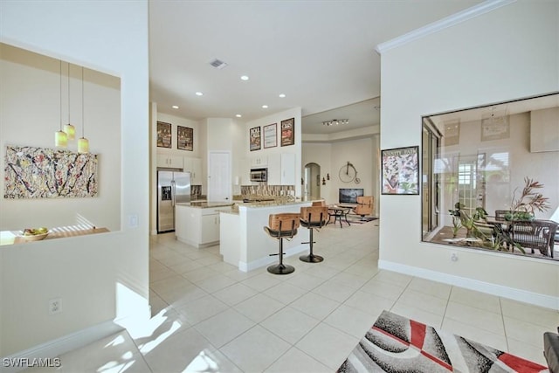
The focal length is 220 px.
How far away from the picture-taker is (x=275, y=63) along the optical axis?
157 inches

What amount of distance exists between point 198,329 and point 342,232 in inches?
202

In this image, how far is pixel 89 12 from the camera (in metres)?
1.98

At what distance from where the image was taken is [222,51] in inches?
142

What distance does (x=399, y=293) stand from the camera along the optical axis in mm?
2861

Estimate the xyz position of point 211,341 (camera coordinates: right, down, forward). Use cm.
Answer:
(-61, 139, 198)

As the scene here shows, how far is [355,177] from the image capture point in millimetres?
10023

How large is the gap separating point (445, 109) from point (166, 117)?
6960 millimetres

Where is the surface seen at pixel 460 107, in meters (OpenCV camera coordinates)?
(2.49, -1.09, 3.04)

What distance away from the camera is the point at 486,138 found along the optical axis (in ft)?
12.3

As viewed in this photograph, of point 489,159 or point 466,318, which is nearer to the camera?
point 466,318

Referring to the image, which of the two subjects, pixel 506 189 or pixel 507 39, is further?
pixel 506 189

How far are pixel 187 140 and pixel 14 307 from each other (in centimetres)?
614

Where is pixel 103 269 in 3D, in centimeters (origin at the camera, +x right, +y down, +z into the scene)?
(-165, 78, 208)

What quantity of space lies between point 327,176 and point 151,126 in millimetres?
7687

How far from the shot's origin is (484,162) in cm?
394

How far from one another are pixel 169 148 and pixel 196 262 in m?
4.27

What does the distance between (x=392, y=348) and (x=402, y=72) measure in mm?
3656

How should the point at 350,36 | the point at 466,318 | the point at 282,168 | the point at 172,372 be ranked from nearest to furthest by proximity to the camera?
the point at 172,372
the point at 466,318
the point at 350,36
the point at 282,168

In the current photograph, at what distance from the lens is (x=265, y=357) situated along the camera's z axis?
1.80 m

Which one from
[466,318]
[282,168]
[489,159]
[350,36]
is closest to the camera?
[466,318]

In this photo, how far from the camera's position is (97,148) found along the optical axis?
3662mm

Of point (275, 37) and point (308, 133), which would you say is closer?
point (275, 37)
